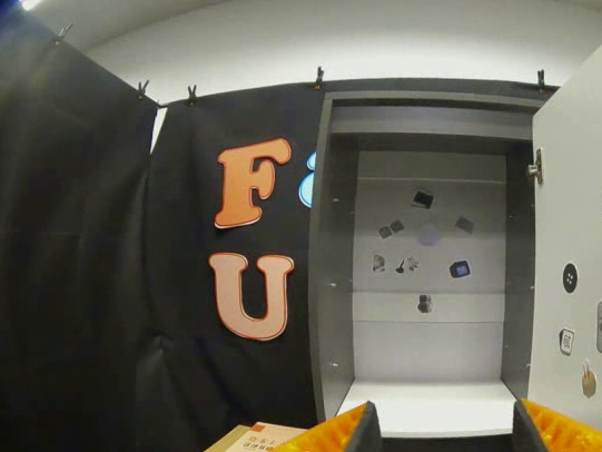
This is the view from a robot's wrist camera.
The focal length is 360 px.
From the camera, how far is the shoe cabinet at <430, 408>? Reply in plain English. Measured from the camera, the shoe cabinet at <430, 408> is 21.8 inches away.
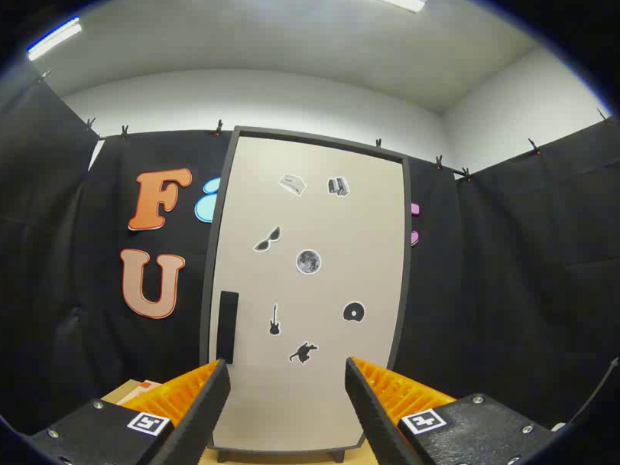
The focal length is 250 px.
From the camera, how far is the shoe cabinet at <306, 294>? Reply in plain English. Measured from the camera, the shoe cabinet at <306, 294> is 17.3 inches away.
